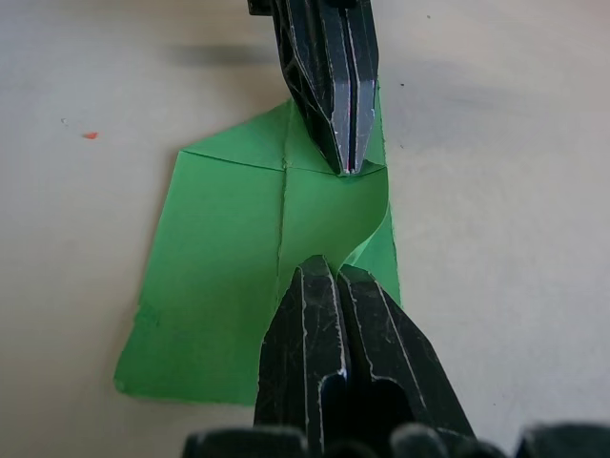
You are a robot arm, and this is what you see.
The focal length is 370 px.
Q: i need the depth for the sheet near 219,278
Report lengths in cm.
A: 10.6
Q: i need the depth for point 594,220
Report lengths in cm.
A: 14.8
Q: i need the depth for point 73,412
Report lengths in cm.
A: 8.4
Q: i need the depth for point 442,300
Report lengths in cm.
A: 11.6
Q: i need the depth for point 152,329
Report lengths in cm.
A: 9.6
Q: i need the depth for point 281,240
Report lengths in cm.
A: 11.5
